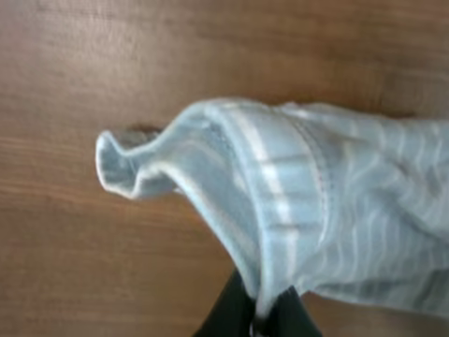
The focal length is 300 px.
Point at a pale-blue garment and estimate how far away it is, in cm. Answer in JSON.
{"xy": [372, 210], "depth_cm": 15.4}
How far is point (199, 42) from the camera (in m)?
0.143
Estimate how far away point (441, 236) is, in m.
0.165
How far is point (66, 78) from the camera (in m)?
0.146
